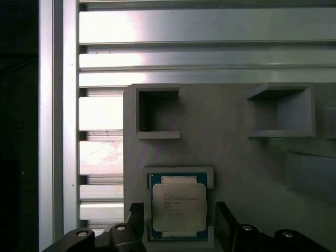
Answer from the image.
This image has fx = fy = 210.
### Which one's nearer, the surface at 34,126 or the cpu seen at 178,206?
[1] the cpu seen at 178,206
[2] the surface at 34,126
1

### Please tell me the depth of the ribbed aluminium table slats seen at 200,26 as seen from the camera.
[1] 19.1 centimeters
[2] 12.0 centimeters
1

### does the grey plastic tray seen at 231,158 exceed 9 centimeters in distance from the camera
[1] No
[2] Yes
2

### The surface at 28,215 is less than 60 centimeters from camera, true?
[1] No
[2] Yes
1

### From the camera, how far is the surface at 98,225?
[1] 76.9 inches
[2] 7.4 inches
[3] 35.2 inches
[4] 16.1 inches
2

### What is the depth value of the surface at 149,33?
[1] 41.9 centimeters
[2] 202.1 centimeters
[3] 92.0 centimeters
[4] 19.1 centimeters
4

